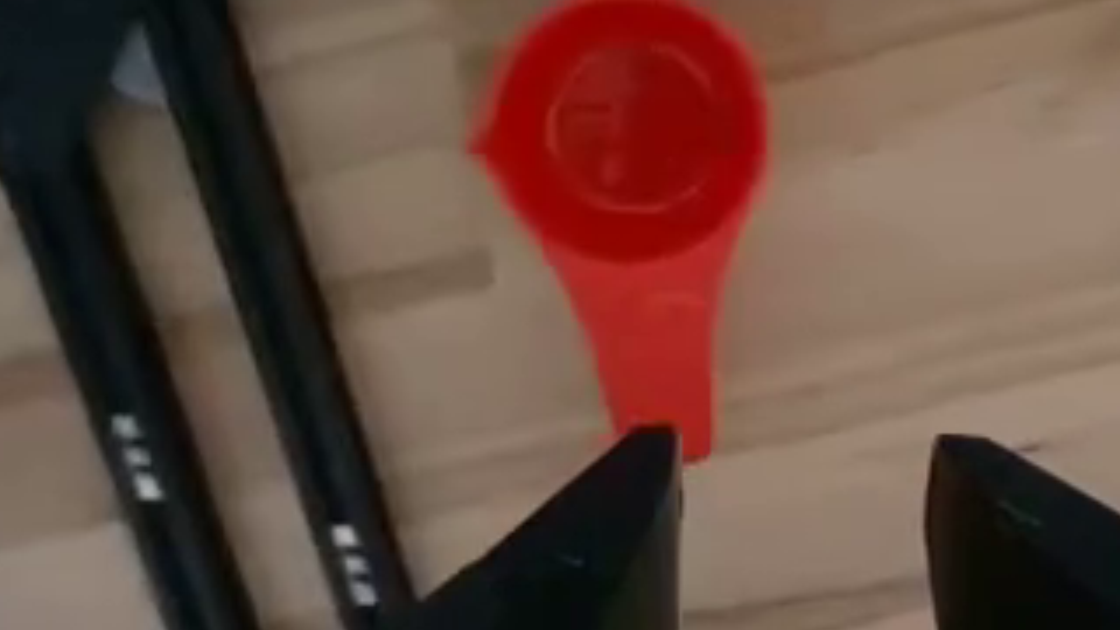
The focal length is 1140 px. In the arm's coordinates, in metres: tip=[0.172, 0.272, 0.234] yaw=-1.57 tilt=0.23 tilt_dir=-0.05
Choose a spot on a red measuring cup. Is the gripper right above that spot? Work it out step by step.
Red measuring cup: pixel (621, 138)
Where the gripper would land: (745, 253)
Error right in the image ≈ -0.037 m
Error up in the image ≈ 0.036 m
Image right, in the arm's axes = (cos(yaw), sin(yaw)) = (cos(-1.57), sin(-1.57)) = (0.001, -1.000)
Image up, in the arm's axes = (-sin(yaw), cos(yaw)) = (1.000, 0.001)
Move = error right × image right + error up × image up = -0.037 × (0.001, -1.000) + 0.036 × (1.000, 0.001) = (0.036, 0.037) m
New position = tip + move = (0.172, 0.272) + (0.036, 0.037) = (0.208, 0.309) m
Length of the move = √(0.036² + 0.037²) = 0.052 m
Lined up (within 0.02 m)? 0.052 ≥ 0.02, so no
